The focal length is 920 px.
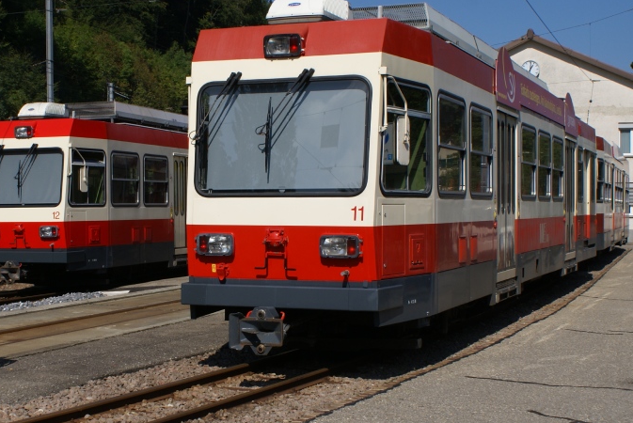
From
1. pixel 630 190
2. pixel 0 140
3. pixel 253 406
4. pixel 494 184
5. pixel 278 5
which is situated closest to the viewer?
pixel 253 406

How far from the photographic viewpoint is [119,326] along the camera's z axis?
1234 centimetres

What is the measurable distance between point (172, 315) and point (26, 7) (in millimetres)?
38700

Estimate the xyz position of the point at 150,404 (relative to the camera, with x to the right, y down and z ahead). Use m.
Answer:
(-1.41, 1.64, 7.73)

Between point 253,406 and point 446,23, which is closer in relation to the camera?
point 253,406

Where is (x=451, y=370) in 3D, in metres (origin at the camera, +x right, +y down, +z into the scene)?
(1.35, 1.60, 9.36)

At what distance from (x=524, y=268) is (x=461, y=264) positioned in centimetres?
338

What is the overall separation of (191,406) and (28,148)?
960 centimetres

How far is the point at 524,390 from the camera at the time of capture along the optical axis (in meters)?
8.42

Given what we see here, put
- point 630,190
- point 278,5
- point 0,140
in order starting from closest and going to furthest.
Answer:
point 278,5
point 0,140
point 630,190

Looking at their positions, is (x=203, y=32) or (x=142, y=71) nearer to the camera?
(x=203, y=32)

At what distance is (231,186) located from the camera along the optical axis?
8.57m

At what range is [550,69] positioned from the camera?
51114 mm

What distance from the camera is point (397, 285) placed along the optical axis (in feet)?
27.6

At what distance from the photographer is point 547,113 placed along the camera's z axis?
49.3 ft

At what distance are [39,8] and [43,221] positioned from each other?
3685 cm

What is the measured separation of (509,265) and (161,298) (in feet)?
21.3

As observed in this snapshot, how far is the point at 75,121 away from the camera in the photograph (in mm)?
15889

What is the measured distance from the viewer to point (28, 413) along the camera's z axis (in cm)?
744

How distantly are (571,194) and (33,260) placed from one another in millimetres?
9775

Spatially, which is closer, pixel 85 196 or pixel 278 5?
pixel 278 5

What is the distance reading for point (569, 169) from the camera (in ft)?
56.3

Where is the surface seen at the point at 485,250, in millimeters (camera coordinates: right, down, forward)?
(1967, 456, 10912)
